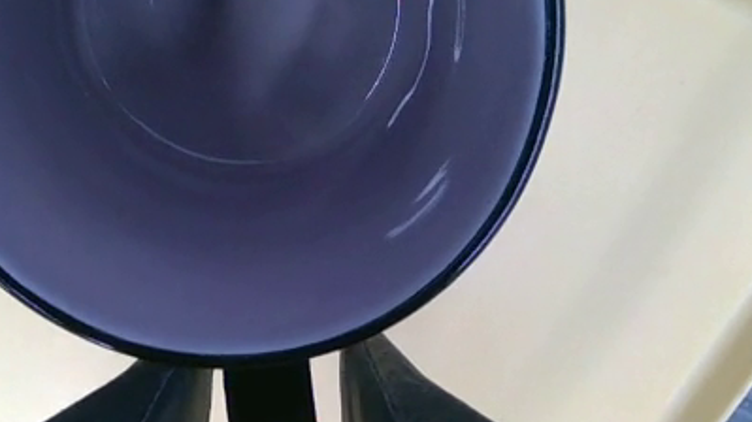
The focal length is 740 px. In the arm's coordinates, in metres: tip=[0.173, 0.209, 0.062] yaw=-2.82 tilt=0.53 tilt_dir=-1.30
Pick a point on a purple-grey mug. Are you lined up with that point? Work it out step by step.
Purple-grey mug: pixel (217, 42)
Going straight down, the gripper lands at: (275, 332)
Error right in the picture ≈ -0.012 m
Error up in the picture ≈ 0.053 m
Picture right, in the arm's axes = (cos(yaw), sin(yaw)) = (cos(-2.82), sin(-2.82)) = (-0.949, -0.316)
Picture up, in the arm's axes = (-sin(yaw), cos(yaw)) = (0.316, -0.949)
Move = error right × picture right + error up × picture up = -0.012 × (-0.949, -0.316) + 0.053 × (0.316, -0.949) = (0.028, -0.047) m
New position = tip + move = (0.173, 0.209) + (0.028, -0.047) = (0.201, 0.162) m
Length of the move = √(0.028² + (-0.047)²) = 0.055 m
Lined up (within 0.02 m)? 0.055 ≥ 0.02, so no
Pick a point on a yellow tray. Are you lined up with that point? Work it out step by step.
Yellow tray: pixel (720, 164)
Going straight down, the gripper lands at: (275, 332)
Error right in the picture ≈ 0.118 m
Error up in the picture ≈ 0.022 m
Picture right, in the arm's axes = (cos(yaw), sin(yaw)) = (cos(-2.82), sin(-2.82)) = (-0.949, -0.316)
Picture up, in the arm's axes = (-sin(yaw), cos(yaw)) = (0.316, -0.949)
Move = error right × picture right + error up × picture up = 0.118 × (-0.949, -0.316) + 0.022 × (0.316, -0.949) = (-0.105, -0.058) m
New position = tip + move = (0.173, 0.209) + (-0.105, -0.058) = (0.068, 0.151) m
Length of the move = √((-0.105)² + (-0.058)²) = 0.120 m
Lined up (within 0.02 m)? 0.120 ≥ 0.02, so no
